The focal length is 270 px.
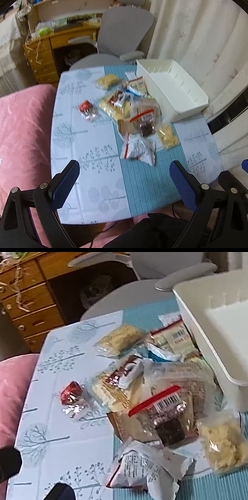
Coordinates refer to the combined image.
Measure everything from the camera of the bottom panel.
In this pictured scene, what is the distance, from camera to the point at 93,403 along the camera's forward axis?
520 mm

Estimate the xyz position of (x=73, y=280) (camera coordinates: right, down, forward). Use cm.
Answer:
(-35.1, -62.8, 168.8)

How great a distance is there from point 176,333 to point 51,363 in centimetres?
32.0

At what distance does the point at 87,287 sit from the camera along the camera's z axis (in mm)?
1829

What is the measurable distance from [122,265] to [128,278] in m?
0.103

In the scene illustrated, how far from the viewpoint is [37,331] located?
64.08 inches

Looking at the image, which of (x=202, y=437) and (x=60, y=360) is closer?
(x=202, y=437)

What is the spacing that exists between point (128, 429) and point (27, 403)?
0.287 meters

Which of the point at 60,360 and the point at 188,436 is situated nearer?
the point at 188,436

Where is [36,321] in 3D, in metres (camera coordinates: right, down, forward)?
(-0.540, -0.338, 1.571)

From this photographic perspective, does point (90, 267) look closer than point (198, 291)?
No

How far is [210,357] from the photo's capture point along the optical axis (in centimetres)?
43.4

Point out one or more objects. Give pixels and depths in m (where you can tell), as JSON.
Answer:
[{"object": "wooden desk", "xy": [40, 279], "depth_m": 1.360}, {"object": "small red packet", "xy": [71, 395], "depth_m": 0.511}, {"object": "yellow-chip bag", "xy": [224, 443], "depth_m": 0.344}, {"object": "white crinkled bag", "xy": [148, 467], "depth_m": 0.334}, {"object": "red-sealed clear bag", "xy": [165, 414]}]

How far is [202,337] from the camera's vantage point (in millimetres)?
441

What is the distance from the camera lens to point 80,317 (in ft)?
5.698

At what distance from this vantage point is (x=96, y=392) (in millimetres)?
503

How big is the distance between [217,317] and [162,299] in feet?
1.624

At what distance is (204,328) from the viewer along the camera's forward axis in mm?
565
